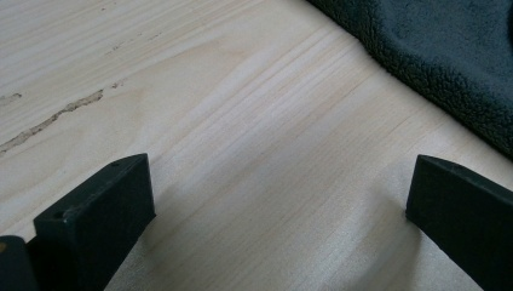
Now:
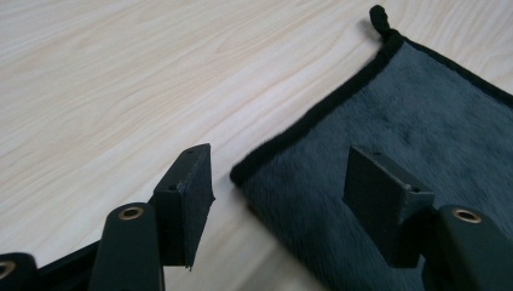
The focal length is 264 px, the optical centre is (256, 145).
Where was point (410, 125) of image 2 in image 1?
out of view
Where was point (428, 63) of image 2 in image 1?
out of view
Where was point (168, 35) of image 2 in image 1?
out of view
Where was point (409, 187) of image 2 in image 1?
on the gripper
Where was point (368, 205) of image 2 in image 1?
on the gripper
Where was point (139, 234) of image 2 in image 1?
on the gripper
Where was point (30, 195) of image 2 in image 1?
out of view
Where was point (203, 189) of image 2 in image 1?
on the gripper
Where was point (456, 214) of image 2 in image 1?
on the gripper
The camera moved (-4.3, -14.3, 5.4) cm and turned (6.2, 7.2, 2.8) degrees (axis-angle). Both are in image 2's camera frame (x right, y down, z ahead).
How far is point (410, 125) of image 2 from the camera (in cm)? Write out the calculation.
Same point in image 1: out of view, so can't triangulate
Depth ~ 16.8 cm
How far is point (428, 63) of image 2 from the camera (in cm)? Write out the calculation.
Same point in image 1: out of view, so can't triangulate
Depth ~ 20.0 cm
